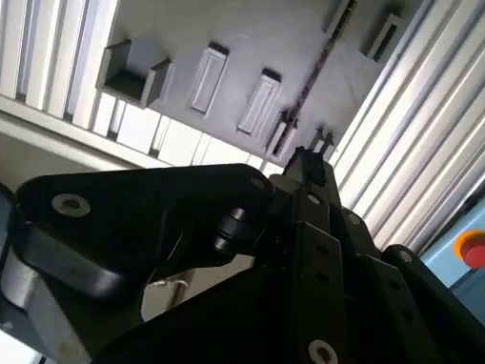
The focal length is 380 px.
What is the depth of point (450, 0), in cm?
29.3
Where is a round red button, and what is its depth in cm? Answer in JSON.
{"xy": [476, 252], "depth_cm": 35.3}
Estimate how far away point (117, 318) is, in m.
0.07
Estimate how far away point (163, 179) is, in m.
0.09
